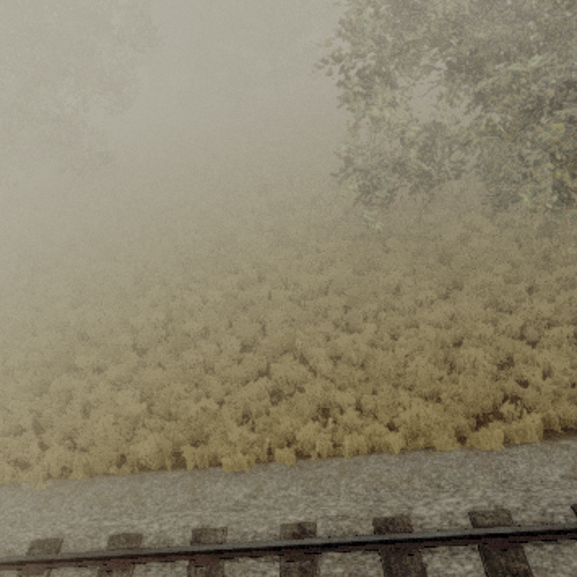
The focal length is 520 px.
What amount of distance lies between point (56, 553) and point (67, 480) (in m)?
2.04

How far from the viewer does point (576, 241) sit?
1505 centimetres

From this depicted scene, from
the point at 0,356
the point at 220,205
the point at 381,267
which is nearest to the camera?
the point at 0,356

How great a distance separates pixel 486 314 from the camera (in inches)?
536

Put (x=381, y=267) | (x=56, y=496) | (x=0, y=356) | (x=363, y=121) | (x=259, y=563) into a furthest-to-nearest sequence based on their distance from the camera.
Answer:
(x=363, y=121), (x=381, y=267), (x=0, y=356), (x=56, y=496), (x=259, y=563)

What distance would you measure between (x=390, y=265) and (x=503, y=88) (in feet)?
16.7

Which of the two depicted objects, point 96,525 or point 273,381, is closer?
point 96,525

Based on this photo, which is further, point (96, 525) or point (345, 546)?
point (96, 525)

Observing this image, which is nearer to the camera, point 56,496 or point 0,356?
point 56,496

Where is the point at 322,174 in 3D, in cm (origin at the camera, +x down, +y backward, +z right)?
(-502, -2460, 142)

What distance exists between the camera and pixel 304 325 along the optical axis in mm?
13823

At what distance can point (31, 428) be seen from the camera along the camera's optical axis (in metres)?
11.7

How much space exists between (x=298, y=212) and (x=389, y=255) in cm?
601

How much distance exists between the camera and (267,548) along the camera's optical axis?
7.20m

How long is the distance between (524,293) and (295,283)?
6249 mm

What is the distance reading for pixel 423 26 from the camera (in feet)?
47.0

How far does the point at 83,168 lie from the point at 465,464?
28.0m

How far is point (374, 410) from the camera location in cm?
1074

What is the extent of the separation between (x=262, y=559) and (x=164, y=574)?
1474 mm

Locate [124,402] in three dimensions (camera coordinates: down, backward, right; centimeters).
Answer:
(270, -1172, -389)

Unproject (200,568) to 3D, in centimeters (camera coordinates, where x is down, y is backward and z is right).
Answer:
(412, -715, -129)

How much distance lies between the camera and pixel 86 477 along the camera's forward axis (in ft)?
31.5

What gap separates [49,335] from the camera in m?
14.5
